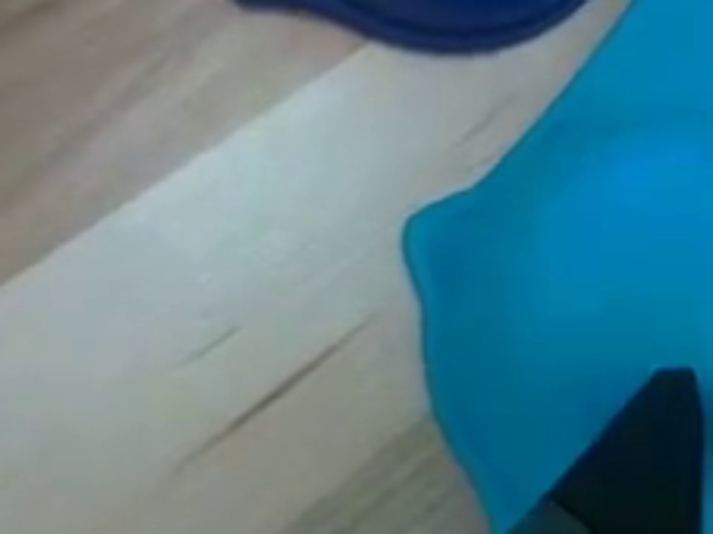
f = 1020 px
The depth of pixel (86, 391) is 0.127 m.
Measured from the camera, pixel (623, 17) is 0.135 m away.
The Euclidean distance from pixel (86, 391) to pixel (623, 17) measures 0.082 m.
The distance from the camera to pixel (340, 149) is 0.134 m.
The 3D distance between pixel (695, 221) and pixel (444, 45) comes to 0.041 m.
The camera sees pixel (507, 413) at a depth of 0.121 m.
